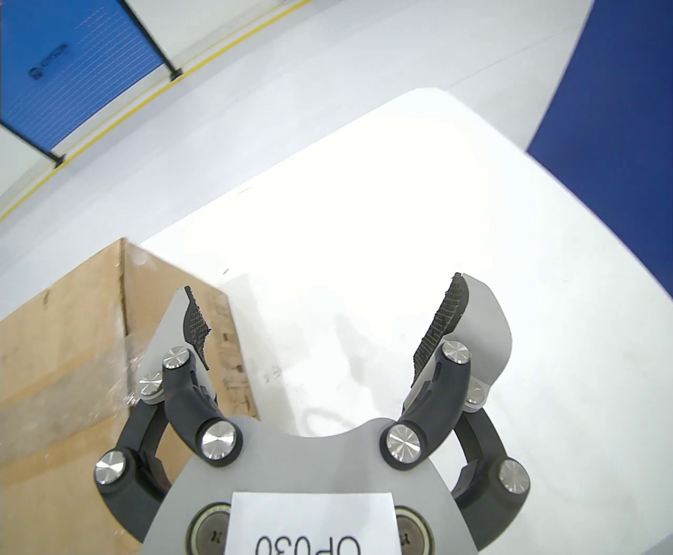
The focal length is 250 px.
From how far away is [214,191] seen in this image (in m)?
1.434

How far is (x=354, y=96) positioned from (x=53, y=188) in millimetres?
2572

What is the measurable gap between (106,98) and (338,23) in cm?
202.8

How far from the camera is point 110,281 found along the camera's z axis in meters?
0.219

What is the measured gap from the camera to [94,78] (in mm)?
1901

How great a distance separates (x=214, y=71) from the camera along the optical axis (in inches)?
77.65

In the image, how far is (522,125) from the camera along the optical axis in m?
1.041

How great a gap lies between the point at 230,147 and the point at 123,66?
145.1cm

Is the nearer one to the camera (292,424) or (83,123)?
(292,424)

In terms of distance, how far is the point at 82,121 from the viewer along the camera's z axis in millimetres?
2099

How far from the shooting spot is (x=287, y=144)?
55.67 inches

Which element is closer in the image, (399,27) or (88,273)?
(88,273)

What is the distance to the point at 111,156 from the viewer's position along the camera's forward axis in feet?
6.346

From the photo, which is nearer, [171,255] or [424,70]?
[171,255]

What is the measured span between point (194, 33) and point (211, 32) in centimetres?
13.5

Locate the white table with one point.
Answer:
(399, 209)

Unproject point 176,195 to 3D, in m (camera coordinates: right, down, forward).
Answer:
(-0.877, -0.443, 1.514)

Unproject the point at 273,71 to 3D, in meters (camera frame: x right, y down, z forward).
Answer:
(-0.348, -1.397, 1.737)
